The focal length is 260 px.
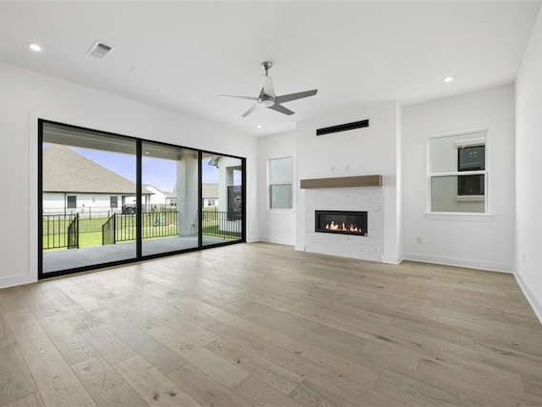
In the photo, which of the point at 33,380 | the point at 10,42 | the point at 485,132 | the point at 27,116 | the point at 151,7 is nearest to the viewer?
the point at 33,380

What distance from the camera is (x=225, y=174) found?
715 cm

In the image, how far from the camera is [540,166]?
2.69 meters

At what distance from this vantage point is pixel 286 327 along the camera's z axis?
234 centimetres

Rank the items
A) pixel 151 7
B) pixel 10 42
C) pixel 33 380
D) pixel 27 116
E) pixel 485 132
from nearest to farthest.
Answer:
pixel 33 380
pixel 151 7
pixel 10 42
pixel 27 116
pixel 485 132

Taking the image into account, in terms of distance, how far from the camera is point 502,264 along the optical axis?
4.32 metres

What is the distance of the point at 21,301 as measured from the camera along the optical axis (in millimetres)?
2792

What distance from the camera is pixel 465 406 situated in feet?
4.84

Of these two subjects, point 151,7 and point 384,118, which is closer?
point 151,7

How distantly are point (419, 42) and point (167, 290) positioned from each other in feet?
14.0

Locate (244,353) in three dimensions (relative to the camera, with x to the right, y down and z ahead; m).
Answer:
(-0.21, 1.13, 1.93)

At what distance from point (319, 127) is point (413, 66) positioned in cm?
230

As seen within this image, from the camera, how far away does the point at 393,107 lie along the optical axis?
484cm

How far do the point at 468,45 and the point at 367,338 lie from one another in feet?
11.5

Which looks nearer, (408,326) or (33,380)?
(33,380)

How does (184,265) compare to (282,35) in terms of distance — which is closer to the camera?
(282,35)

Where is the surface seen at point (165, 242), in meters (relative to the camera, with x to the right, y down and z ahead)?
(-2.66, 0.98, 6.33)

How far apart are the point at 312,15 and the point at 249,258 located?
3951 millimetres

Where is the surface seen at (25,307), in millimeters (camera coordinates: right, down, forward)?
(-2646, 1116, 2641)

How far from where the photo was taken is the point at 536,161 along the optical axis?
2842mm

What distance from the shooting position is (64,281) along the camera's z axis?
3513 millimetres

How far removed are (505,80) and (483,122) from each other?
2.09 ft

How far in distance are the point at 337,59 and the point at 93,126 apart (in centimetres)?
389
